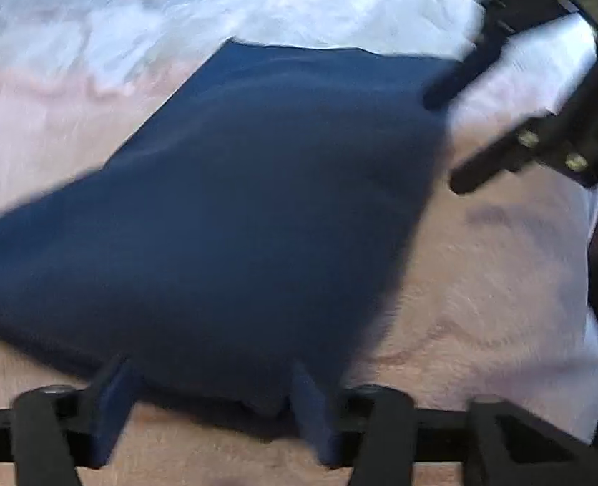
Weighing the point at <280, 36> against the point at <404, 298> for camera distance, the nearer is the point at <404, 298>.
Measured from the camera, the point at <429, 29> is 0.46 meters away.
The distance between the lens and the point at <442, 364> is 0.22 meters.
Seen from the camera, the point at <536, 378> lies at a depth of 0.21 meters.
